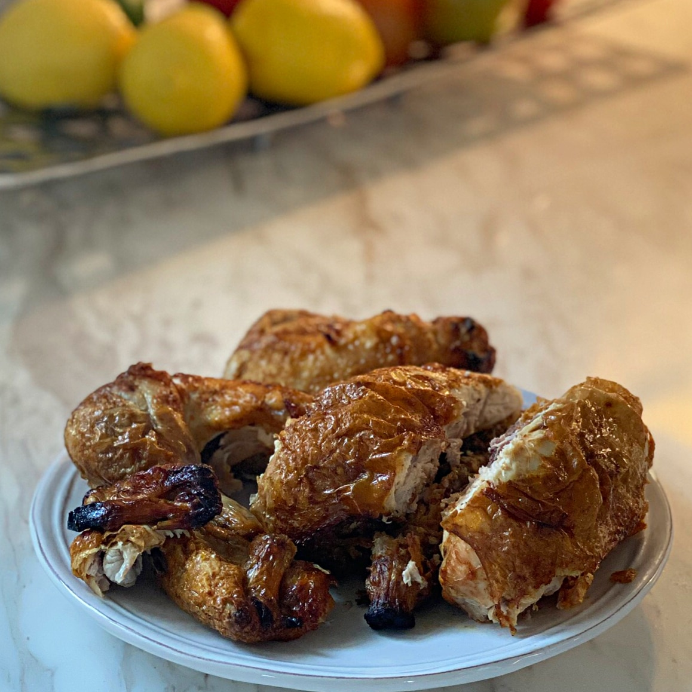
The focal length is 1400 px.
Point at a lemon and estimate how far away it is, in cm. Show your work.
Location: (184, 73)
Endpoints: (146, 123), (223, 17)
Size in pixels = √((223 - 146)² + (123 - 17)²) = 131 px
True size ≈ 7.3 cm
Depth = focal length · true size / size in pixels = 1400 · 7.3 / 131 = 78.0 cm
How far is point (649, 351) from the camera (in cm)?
67.6
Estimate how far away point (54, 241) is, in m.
0.777
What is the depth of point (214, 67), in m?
0.773
